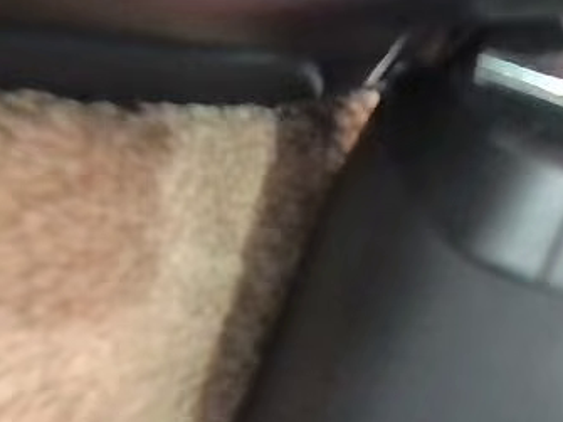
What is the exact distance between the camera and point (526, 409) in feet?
0.19

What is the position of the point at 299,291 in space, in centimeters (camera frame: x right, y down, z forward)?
(0.3, 1.2, 7.4)

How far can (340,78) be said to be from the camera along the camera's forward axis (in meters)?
0.06

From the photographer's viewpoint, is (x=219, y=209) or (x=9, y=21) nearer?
(x=9, y=21)

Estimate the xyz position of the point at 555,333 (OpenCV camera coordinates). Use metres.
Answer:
(0.030, 0.014, 0.057)

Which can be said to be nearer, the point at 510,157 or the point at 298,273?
the point at 510,157

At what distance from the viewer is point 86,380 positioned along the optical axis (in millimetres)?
68

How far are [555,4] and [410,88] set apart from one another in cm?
1.6

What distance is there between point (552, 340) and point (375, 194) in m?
0.03

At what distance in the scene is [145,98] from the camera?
0.213 ft

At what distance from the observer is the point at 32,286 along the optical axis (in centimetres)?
6.3

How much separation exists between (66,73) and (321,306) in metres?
0.04

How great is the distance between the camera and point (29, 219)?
0.06 metres

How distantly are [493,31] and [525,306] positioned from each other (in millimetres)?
28

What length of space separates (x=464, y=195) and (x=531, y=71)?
0.047 ft

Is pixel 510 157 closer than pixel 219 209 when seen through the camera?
Yes

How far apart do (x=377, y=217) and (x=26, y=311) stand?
4.5 centimetres

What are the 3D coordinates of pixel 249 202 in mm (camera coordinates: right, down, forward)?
(-5, -1, 79)

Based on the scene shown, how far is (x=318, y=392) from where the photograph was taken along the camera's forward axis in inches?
2.53

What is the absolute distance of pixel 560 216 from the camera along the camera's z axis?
0.05m

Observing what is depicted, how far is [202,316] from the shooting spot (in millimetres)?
77
